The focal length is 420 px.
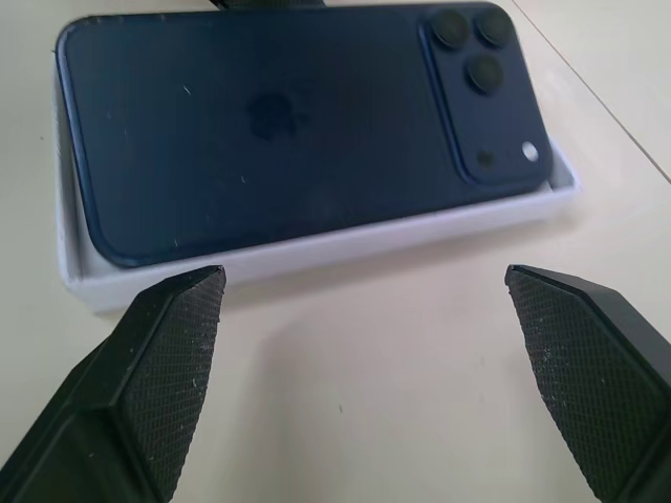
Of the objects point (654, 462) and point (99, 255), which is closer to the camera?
point (654, 462)

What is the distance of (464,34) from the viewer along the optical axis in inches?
6.26

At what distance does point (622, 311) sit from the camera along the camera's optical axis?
69 millimetres

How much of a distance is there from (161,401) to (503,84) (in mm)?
164

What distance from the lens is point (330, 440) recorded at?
0.406 ft

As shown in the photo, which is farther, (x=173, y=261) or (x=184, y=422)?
(x=173, y=261)

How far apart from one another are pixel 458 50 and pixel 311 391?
137 mm

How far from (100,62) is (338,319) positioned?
110mm

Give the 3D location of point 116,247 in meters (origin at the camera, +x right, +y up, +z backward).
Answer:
(-0.061, 0.001, -0.117)

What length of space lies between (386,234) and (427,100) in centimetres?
5.3

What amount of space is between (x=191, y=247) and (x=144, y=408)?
2.65 inches

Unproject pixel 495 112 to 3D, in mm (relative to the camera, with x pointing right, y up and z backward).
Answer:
(64, 54, -160)

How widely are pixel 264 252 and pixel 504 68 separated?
4.80 inches

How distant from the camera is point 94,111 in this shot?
0.401 ft

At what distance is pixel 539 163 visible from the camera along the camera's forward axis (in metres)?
0.161

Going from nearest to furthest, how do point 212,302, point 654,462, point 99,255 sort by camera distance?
point 654,462, point 212,302, point 99,255

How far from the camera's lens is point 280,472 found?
11.6cm

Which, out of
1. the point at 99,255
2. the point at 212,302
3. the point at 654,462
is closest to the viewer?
the point at 654,462

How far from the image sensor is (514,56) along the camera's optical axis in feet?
0.548

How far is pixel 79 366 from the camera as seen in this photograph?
0.061m

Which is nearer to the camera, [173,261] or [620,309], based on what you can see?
[620,309]

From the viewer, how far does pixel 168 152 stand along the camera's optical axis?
0.408 feet

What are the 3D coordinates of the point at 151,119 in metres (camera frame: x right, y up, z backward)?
(-0.054, 0.040, -0.125)
